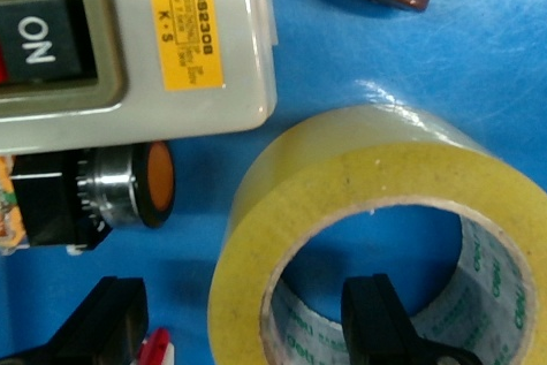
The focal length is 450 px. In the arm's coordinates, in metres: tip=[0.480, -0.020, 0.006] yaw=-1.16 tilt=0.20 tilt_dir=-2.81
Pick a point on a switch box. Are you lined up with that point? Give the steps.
Switch box: pixel (75, 24)
Spot straight below the gripper: (245, 300)
Gap right in the picture: about -0.031 m
Gap up in the picture: about 0.101 m
Picture right, in the arm's axes = (cos(yaw), sin(yaw)) = (cos(-1.16), sin(-1.16)) = (0.399, -0.917)
Picture up, in the arm's axes = (-sin(yaw), cos(yaw)) = (0.917, 0.399)
Move = gap right * picture right + gap up * picture up = -0.031 * (0.399, -0.917) + 0.101 * (0.917, 0.399) = (0.080, 0.069) m
Target = tip + move = (0.480, -0.020) + (0.080, 0.069) = (0.560, 0.049) m
Distance to move = sqrt(0.080^2 + 0.069^2) = 0.106 m
Lined up (within 0.02 m)? 0.106 >= 0.02, so no
